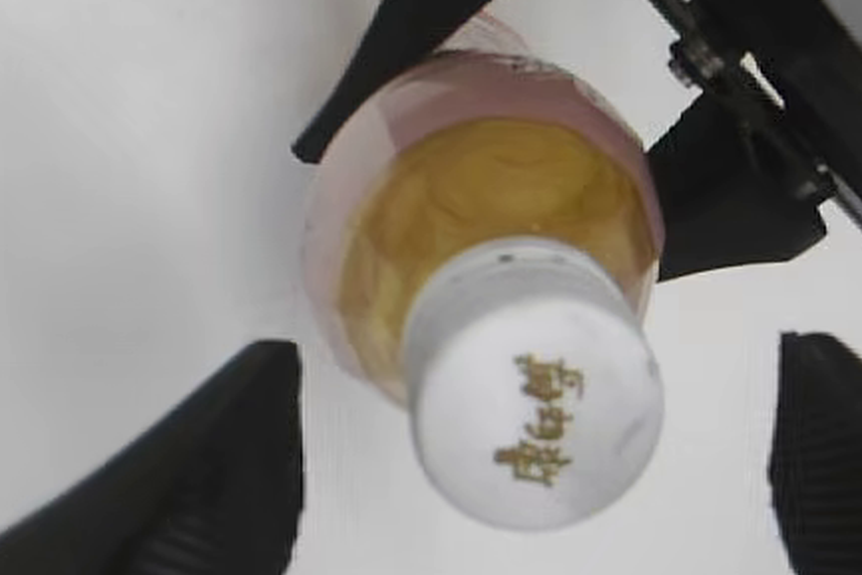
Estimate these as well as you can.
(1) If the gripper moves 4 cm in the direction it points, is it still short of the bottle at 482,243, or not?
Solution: No.
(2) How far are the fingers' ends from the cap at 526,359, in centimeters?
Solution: Around 1.1 cm to the cap at 526,359.
